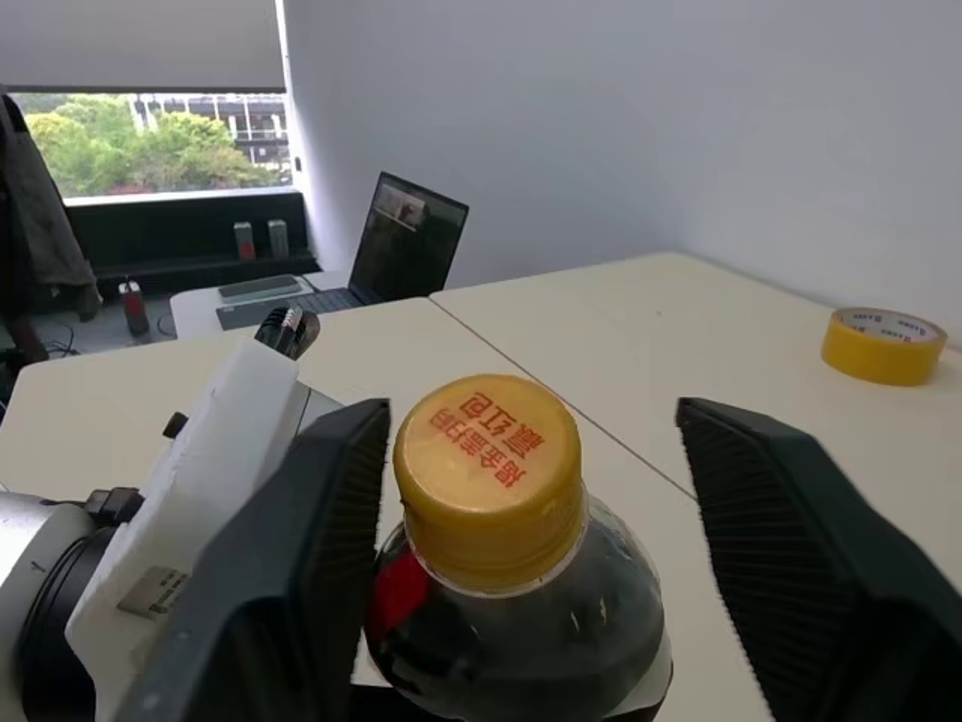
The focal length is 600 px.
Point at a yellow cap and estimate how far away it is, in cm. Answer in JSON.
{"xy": [489, 447], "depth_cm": 8.2}
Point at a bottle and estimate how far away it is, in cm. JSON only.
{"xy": [516, 609], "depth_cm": 8.5}
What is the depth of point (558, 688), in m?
0.086
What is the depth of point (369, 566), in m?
0.082
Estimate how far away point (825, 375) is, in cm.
49.6
